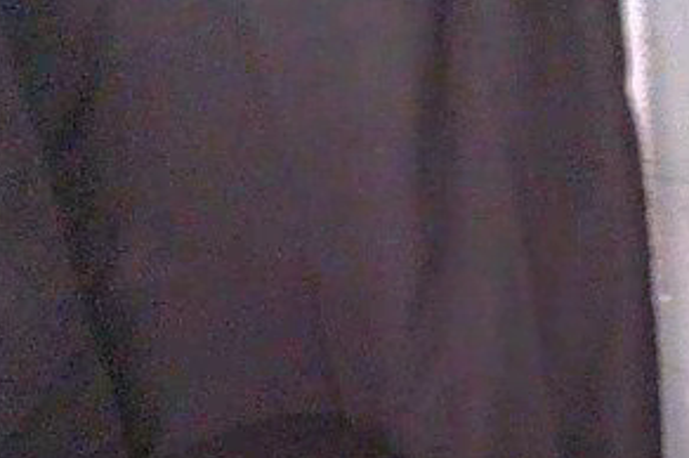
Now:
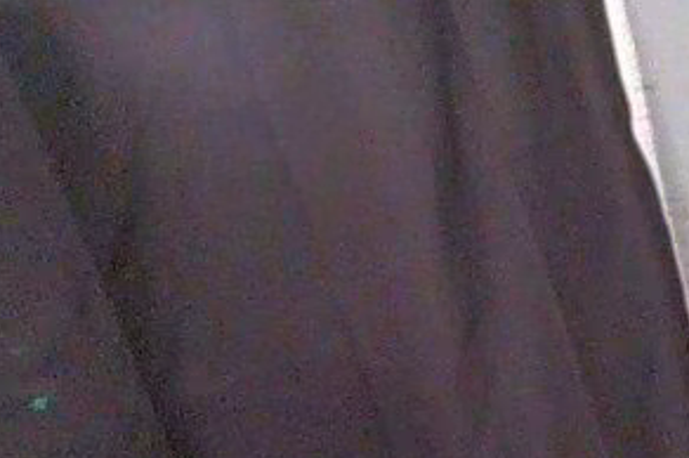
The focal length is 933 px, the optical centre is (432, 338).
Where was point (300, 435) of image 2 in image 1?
[237, 349]
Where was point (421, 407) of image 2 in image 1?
[366, 337]
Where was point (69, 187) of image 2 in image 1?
[20, 50]
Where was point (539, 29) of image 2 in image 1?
out of view
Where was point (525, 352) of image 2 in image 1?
[481, 296]
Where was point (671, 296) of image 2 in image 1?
[639, 261]
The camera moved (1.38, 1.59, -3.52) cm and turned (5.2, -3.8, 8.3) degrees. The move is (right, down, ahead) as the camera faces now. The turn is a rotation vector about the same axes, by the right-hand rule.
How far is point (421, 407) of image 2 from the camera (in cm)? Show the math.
Same point in image 1: (366, 337)
Lens distortion: small
Corrected for the turn = (366, 337) rotated by (-5.2, 3.8, -8.3) degrees = (434, 427)
Parallax in y = 427 − 407 = 20 px
Pixels from centre = 427 − 338 = 89 px
Depth = (focal length × move down − pixels from centre × move ahead) ÷ parallax = (933 × 1.59 − 89 × (-3.52)) ÷ 20 = (1483.47 − (-313.28)) ÷ 20 = 1796.75 ÷ 20 = 89.8 cm
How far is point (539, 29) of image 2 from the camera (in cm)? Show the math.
Same point in image 1: out of view, so can't triangulate
Depth ≈ 83.6 cm
